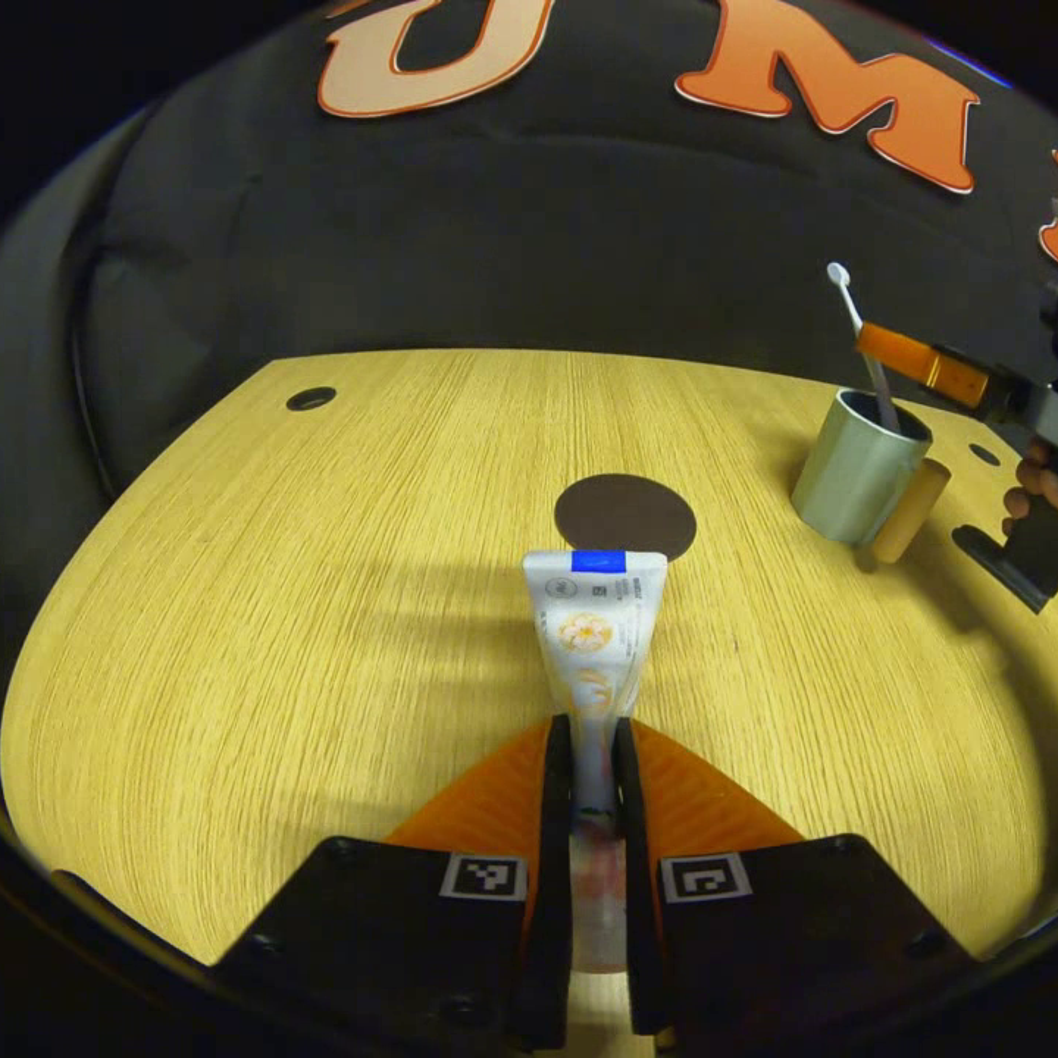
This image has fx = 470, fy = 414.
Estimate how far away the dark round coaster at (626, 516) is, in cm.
34.0
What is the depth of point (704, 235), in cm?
48.1
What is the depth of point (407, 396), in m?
0.468
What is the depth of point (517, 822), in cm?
8.4
